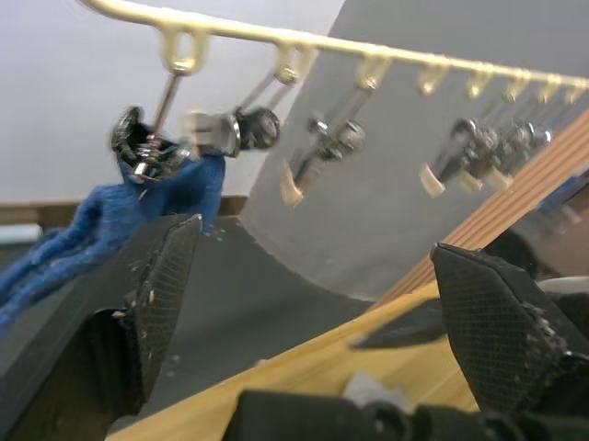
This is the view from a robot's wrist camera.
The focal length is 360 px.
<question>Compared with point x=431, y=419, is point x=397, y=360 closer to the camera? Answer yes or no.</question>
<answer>No</answer>
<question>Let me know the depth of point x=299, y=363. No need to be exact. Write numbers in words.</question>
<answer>Thirty-one centimetres</answer>
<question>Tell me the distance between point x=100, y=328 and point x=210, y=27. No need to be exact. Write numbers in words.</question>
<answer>Eleven centimetres</answer>
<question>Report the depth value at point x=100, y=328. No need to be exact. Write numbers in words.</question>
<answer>Six centimetres</answer>
